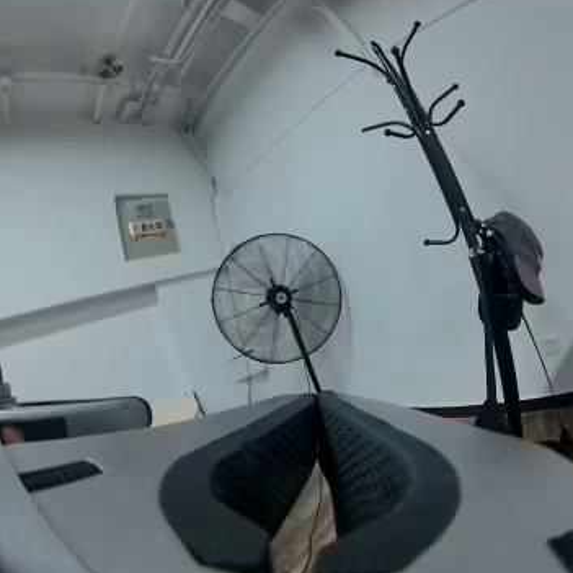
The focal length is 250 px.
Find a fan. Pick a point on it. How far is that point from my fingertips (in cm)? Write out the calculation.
Where the fingertips would meet: at (297, 386), depth ≈ 10.7 cm
Fan: at (276, 278), depth ≈ 157.2 cm
Ahead = object depth − fingertip depth = 157.2 − 10.7 = 146.5 cm
Right of the fingertips ≈ -22.5 cm
Down from the fingertips ≈ -0.1 cm
Total distance = √(ahead² + right² + down²) = √(146.5² + (-22.5)² + (-0.1)²) = 148.2 cm
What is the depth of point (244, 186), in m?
2.158
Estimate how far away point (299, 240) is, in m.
1.516
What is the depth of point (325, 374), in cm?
193.3
